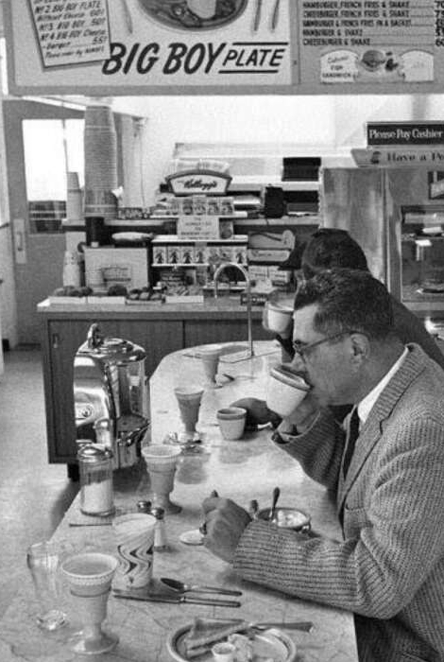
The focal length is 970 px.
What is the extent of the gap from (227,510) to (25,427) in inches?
216

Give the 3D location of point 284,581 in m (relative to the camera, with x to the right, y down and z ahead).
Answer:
(0.13, 0.53, 2.04)

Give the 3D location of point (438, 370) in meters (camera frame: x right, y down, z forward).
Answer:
(0.51, 0.09, 2.28)

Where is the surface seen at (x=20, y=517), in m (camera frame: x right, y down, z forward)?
(-1.14, 1.06, 5.47)

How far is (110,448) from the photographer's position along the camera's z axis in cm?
264

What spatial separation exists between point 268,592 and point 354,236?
9.78ft

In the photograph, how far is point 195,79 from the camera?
14.7 ft

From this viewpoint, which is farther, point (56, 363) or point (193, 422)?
point (56, 363)

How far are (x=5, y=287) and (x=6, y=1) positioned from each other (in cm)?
617

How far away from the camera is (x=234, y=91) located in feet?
14.7

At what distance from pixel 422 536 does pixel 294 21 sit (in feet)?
10.3

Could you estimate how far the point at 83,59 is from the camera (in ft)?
14.7

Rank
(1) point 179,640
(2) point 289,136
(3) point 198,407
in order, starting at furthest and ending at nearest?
(2) point 289,136, (3) point 198,407, (1) point 179,640

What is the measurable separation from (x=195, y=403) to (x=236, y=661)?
150 centimetres

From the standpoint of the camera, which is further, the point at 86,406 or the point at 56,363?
the point at 56,363

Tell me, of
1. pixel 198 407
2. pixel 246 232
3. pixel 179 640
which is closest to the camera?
pixel 179 640

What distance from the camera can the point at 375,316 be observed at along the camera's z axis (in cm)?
221

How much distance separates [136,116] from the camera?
11.4 meters

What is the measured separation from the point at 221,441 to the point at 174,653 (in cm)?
146

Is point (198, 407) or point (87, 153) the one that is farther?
point (87, 153)

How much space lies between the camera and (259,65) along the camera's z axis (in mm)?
4475

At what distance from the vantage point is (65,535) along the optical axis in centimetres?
244

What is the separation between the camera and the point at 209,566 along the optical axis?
2.26 metres
